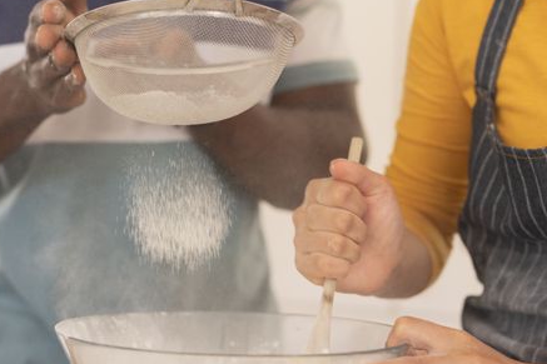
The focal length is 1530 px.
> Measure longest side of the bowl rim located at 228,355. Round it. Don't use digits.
twenty-eight centimetres
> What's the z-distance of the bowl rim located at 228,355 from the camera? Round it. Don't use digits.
one hundred fourteen centimetres
